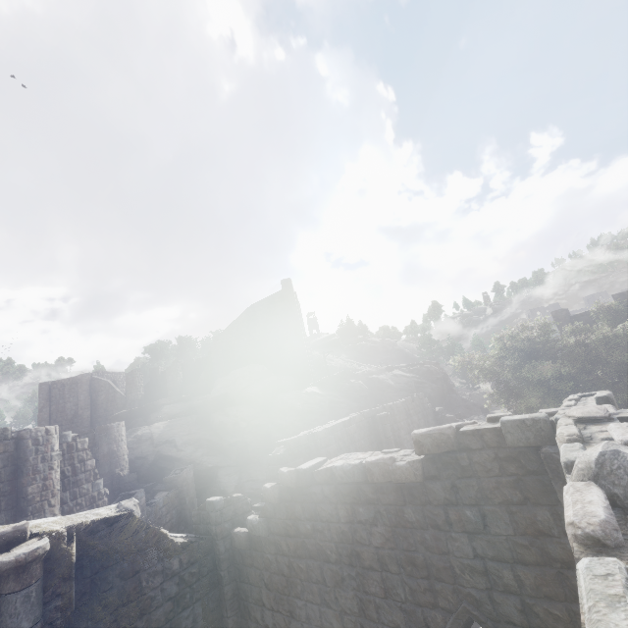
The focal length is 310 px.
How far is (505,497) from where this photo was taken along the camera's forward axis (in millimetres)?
4949

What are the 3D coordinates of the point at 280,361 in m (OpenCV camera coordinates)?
(-3.84, 5.40, 35.62)

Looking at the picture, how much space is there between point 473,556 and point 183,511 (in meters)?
20.3

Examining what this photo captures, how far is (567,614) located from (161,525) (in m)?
20.0

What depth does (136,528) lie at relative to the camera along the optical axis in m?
7.71

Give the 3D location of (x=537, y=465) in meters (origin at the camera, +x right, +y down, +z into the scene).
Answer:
(3.34, 2.27, 4.70)

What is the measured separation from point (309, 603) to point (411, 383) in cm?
2813

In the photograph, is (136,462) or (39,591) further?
(136,462)

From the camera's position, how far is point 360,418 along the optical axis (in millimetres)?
16234

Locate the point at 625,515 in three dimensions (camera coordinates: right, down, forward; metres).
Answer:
(1.95, 1.26, 1.97)

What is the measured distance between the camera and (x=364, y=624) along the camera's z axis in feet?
20.5

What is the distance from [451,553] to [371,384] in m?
27.8

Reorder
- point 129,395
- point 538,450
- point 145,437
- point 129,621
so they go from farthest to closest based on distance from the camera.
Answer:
point 129,395 > point 145,437 > point 129,621 > point 538,450

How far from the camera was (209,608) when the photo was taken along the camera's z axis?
8258 mm

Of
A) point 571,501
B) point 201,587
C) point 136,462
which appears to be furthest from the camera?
point 136,462

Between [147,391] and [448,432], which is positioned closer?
[448,432]

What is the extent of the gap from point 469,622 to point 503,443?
3.18 metres

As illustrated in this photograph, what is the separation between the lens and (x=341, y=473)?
672cm

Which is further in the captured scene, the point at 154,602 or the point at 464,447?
the point at 154,602

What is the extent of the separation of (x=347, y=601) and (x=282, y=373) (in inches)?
1144

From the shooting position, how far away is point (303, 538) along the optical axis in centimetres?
736

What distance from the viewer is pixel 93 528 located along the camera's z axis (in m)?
7.07

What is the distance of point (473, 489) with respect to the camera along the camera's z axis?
525cm
